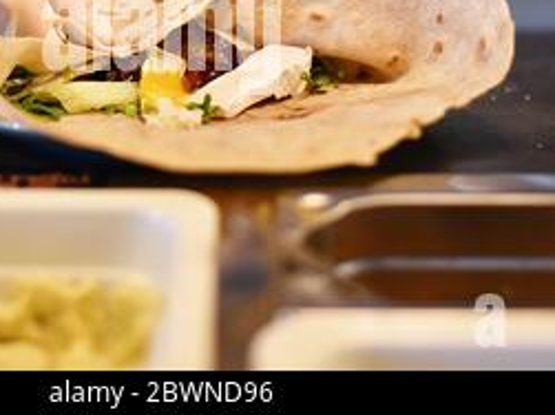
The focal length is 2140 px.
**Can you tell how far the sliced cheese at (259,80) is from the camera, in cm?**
114.5 centimeters

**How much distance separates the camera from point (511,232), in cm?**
101.1 centimeters

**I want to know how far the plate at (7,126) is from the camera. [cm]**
106.5 centimeters

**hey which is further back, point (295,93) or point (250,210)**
point (295,93)

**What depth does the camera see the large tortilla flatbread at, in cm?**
120.1 centimeters

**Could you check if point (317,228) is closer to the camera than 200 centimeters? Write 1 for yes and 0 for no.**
1

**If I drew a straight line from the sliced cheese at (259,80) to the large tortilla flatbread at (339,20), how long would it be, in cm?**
8.0 centimeters

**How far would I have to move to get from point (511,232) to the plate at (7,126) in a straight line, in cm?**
25.3 centimeters

